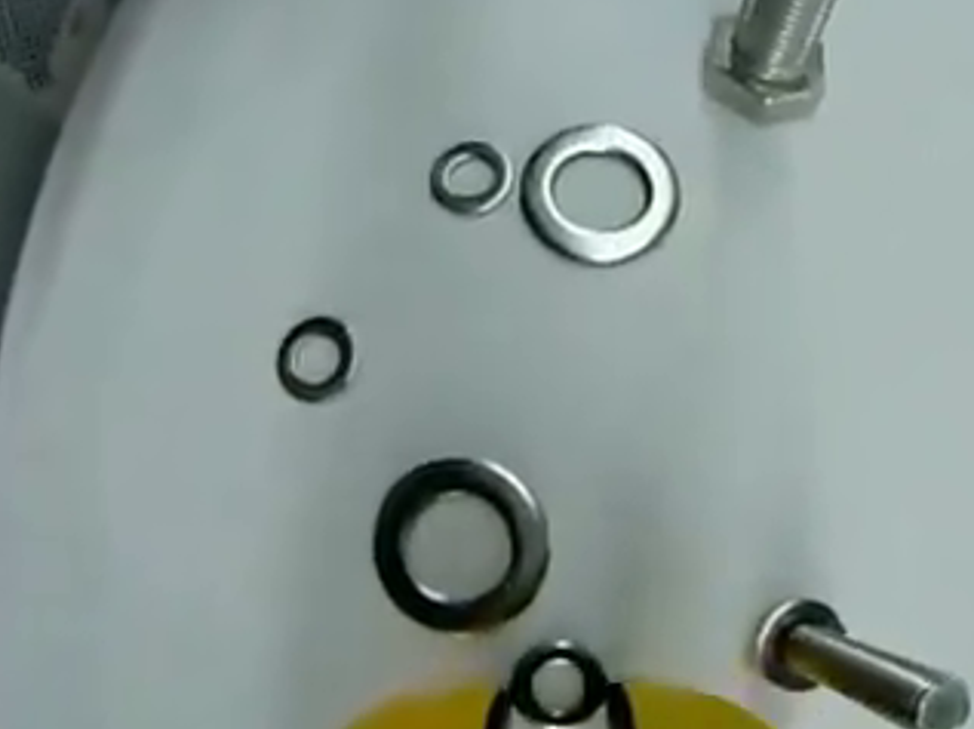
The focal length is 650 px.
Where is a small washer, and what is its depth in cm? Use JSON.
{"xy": [456, 201], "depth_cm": 14.3}
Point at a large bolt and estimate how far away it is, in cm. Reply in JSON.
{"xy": [763, 56], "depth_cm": 12.9}
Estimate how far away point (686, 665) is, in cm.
12.2
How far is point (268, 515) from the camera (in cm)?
13.3
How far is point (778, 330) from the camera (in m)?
0.134
